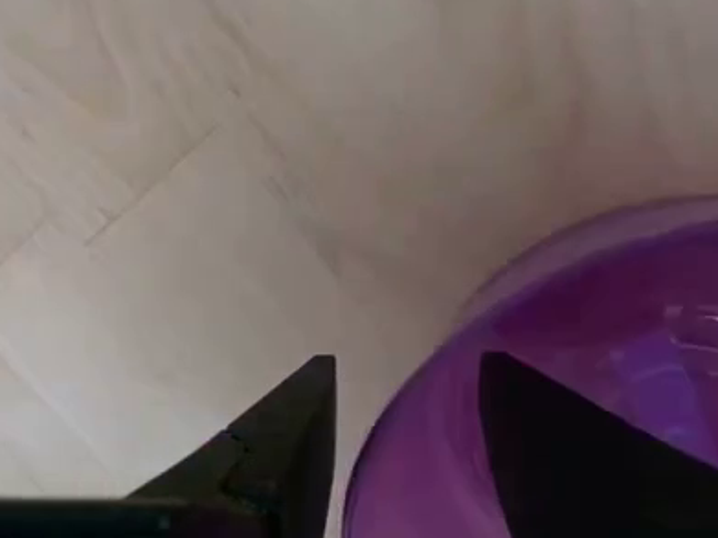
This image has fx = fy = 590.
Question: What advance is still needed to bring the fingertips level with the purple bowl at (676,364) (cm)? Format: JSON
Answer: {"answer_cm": 1.1}

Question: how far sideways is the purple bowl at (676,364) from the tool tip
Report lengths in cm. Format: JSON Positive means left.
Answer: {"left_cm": -5.7}

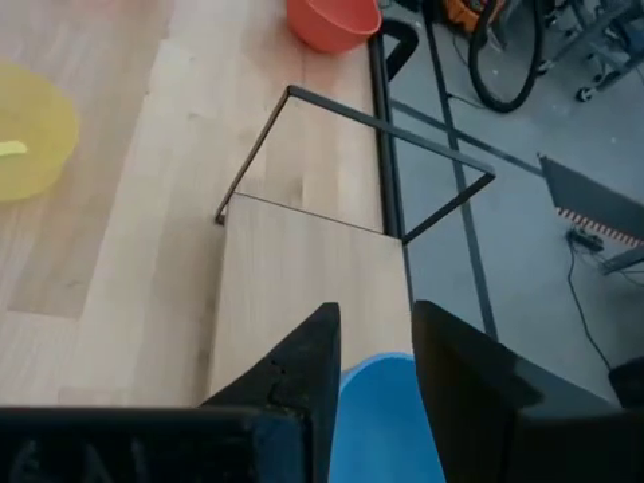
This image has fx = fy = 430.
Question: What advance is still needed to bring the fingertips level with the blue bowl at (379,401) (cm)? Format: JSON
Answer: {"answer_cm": 13.2}

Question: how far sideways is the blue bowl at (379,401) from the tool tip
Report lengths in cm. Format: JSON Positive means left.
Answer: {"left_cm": -2.0}

